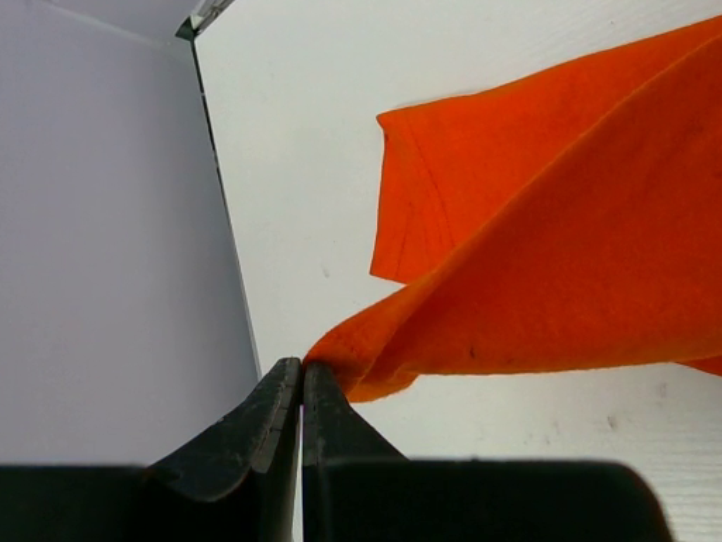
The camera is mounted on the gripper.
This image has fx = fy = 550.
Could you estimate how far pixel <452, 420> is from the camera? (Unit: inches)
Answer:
13.6 inches.
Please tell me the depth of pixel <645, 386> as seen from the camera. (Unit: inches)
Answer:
About 10.8 inches from the camera.
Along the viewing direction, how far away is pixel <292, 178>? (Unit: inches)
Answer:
That's 17.1 inches.
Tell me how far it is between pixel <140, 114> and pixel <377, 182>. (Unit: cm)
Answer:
That's roughly 27.9 centimeters.
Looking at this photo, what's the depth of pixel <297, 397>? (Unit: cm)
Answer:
Roughly 11.4 centimeters.
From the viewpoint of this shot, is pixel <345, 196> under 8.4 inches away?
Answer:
no
